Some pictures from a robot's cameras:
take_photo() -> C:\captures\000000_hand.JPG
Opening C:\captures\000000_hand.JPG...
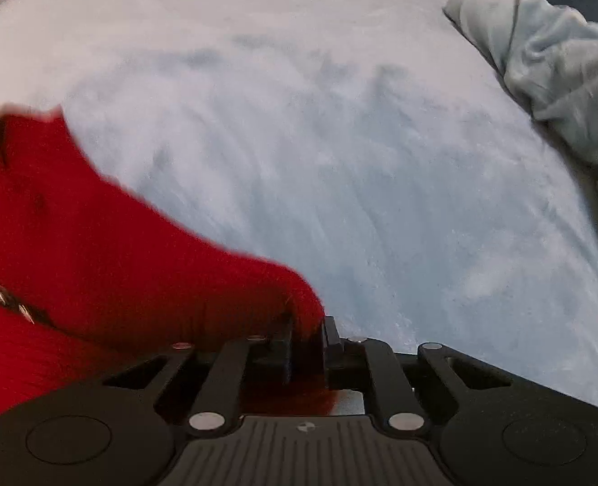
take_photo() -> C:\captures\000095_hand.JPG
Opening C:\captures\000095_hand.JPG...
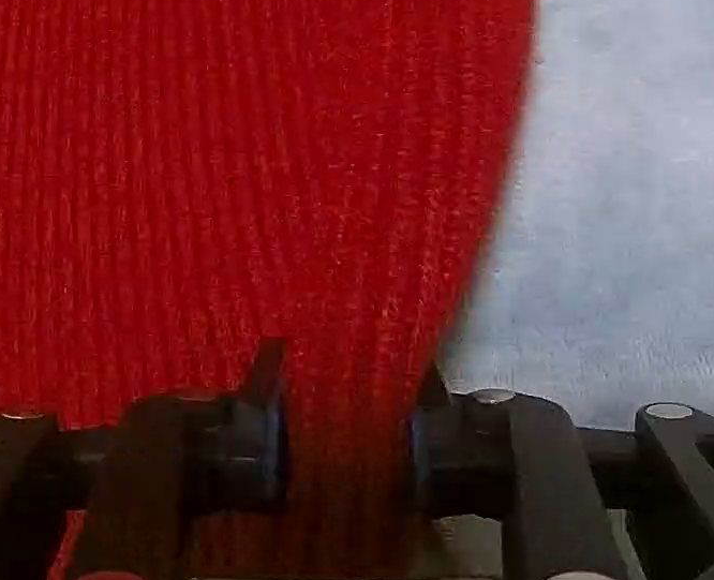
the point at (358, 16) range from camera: 0.190 m
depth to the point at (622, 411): 0.160 m
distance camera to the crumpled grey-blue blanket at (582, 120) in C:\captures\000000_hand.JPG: 0.315 m
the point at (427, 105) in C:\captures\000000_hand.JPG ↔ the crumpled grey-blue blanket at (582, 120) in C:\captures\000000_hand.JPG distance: 0.266 m
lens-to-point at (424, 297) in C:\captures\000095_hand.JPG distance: 0.156 m
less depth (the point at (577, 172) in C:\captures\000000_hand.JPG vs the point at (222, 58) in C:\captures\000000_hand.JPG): The point at (222, 58) in C:\captures\000000_hand.JPG
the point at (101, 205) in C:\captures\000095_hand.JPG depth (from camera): 0.191 m
